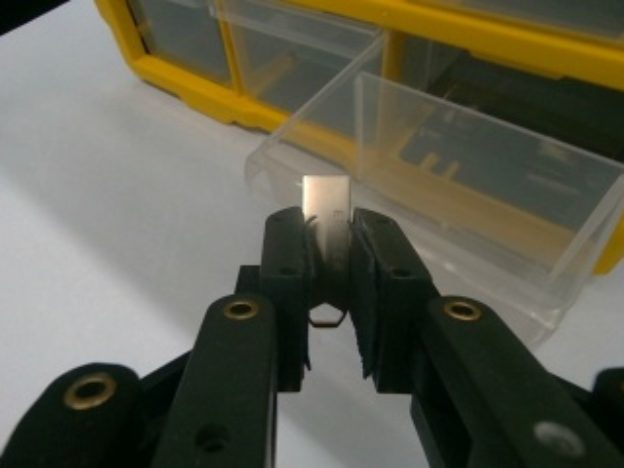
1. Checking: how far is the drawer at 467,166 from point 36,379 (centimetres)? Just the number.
24.4
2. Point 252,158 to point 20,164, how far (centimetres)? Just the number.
26.6
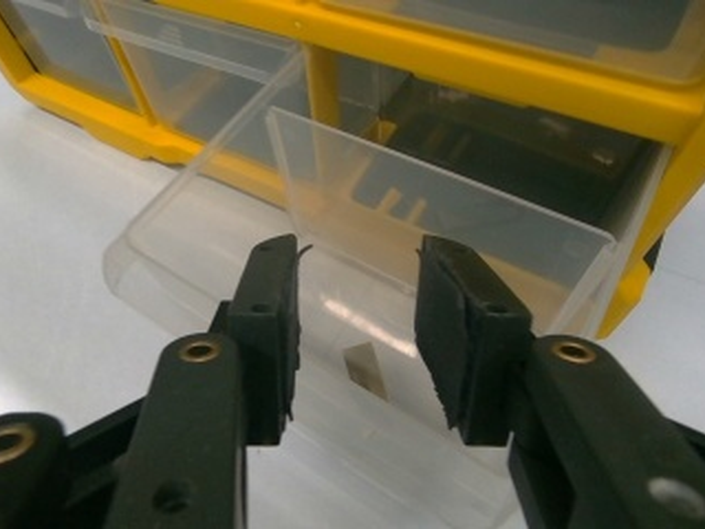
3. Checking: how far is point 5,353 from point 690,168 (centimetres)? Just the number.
28.1
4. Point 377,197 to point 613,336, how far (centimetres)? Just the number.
12.9
